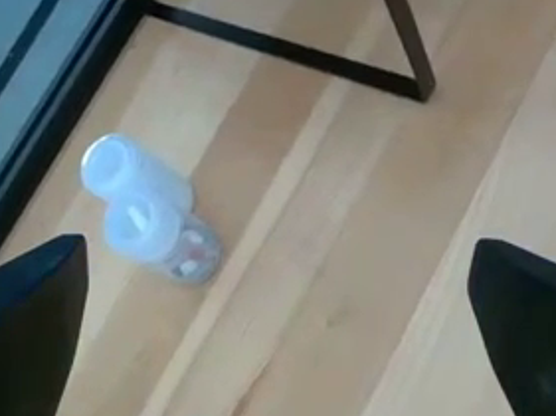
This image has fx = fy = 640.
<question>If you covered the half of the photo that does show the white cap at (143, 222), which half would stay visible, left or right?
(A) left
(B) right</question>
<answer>B</answer>
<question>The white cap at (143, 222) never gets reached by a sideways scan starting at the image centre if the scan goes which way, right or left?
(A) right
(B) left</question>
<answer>A</answer>
